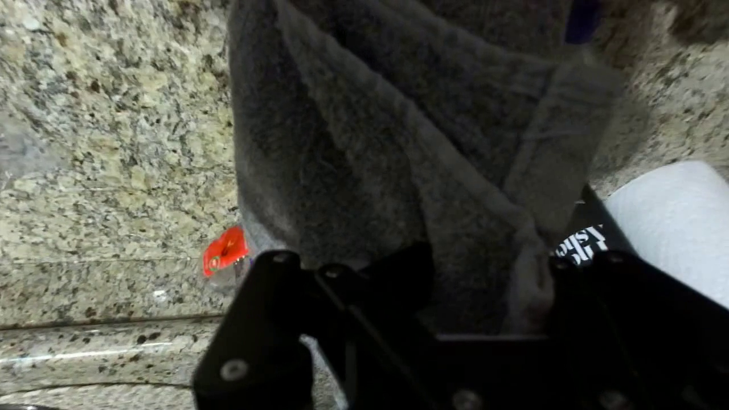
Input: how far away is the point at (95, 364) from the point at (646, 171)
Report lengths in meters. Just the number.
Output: 0.683
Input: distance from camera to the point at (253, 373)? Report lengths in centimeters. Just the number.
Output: 8.3
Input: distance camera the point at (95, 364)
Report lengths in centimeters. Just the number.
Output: 42.5
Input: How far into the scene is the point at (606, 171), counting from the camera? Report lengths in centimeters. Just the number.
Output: 53.0
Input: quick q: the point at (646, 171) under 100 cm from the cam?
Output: Yep.
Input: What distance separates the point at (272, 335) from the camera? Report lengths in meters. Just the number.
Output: 0.094
